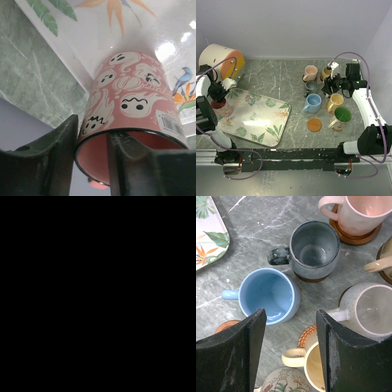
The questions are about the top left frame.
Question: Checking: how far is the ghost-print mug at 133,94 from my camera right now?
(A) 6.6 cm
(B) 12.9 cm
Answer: B

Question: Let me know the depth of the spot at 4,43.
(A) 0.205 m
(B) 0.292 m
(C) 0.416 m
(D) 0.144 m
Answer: A

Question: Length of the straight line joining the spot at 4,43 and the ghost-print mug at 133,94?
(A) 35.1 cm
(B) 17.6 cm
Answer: B

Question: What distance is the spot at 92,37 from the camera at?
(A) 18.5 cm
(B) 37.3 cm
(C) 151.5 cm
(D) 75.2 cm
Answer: A

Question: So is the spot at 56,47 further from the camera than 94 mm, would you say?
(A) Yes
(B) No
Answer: A

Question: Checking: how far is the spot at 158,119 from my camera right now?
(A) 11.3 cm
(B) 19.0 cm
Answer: A

